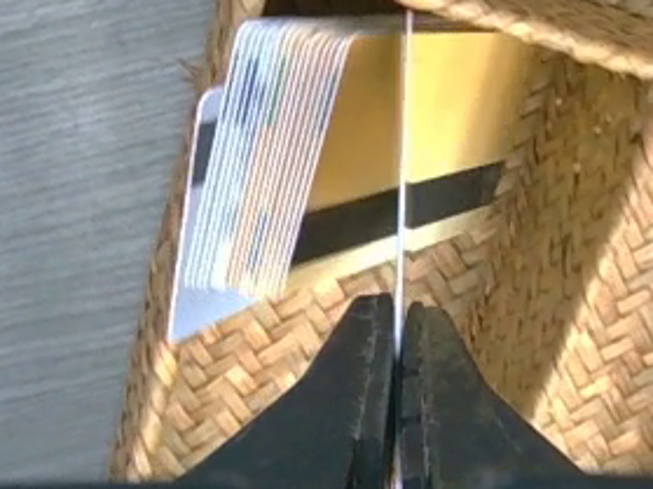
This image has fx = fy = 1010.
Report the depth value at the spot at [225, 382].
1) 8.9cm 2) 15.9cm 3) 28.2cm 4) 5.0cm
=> 3)
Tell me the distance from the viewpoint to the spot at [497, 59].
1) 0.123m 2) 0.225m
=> 2)
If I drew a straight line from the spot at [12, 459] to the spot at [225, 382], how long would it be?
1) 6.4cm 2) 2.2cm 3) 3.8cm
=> 1)
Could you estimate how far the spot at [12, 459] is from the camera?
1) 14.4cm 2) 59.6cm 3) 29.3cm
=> 3)
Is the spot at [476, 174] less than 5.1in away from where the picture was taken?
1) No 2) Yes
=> 1)
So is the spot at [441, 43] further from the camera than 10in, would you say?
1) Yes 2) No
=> 2)
